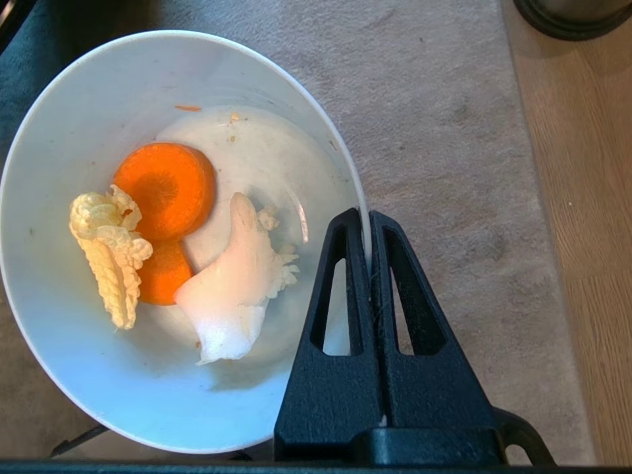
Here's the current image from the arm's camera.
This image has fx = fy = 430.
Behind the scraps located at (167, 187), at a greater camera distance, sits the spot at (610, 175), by 0.558 m.
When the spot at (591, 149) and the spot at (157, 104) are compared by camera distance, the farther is the spot at (591, 149).
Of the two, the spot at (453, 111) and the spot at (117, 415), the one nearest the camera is the spot at (117, 415).
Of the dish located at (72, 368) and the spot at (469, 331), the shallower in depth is the dish located at (72, 368).
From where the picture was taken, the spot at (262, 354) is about 0.160 m away.
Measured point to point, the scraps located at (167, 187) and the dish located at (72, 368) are 0.068 m apart.
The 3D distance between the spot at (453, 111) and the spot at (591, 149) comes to 0.249 m.
